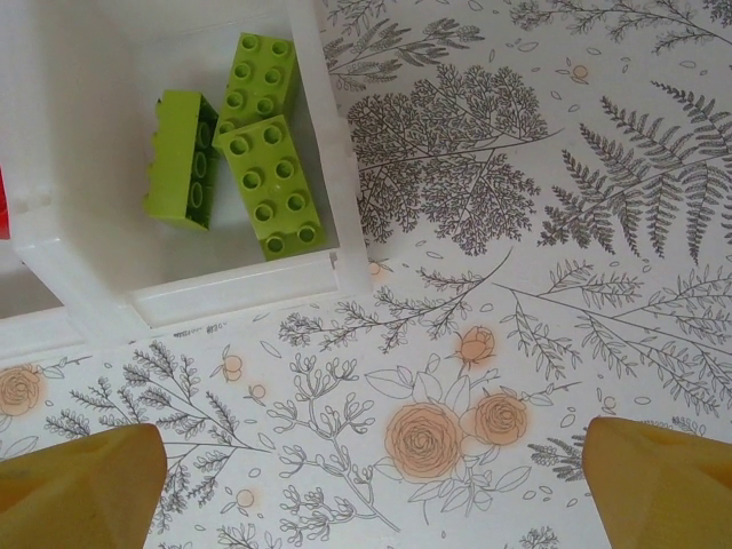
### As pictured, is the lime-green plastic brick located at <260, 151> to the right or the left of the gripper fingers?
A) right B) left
B

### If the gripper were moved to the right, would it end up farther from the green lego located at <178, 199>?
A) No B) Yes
B

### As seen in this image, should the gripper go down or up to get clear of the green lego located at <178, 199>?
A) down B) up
A

